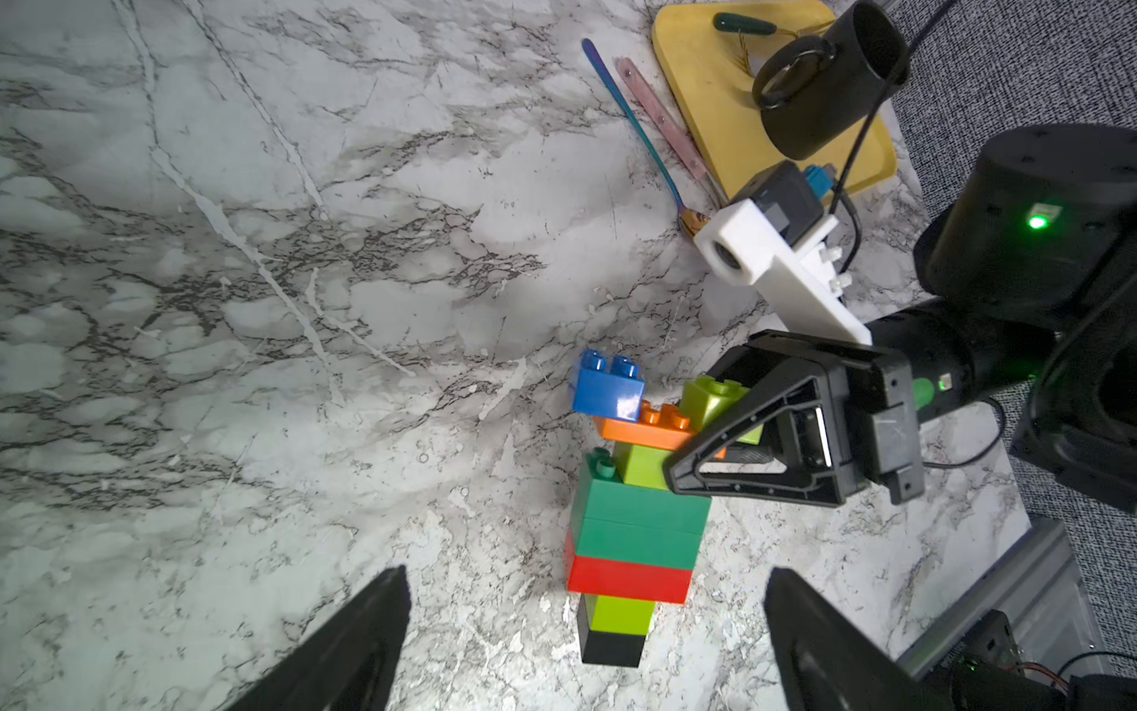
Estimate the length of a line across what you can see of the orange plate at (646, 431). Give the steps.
Physical size ≈ 2.0 cm
Edge pixels: (640, 444), (647, 401)
Size in pixels = √((647 − 640)² + (444 − 401)²) = 44 px
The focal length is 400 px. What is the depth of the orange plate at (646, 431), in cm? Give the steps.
Distance = focal length × physical size / size in pixels = 400 × 2.0 / 44 = 18.2 cm
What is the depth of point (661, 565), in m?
0.196
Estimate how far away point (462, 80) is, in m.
0.276
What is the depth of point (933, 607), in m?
0.386
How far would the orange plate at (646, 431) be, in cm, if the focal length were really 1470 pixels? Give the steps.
Distance = focal length × physical size / size in pixels = 1470 × 2.0 / 44 = 66.8 cm
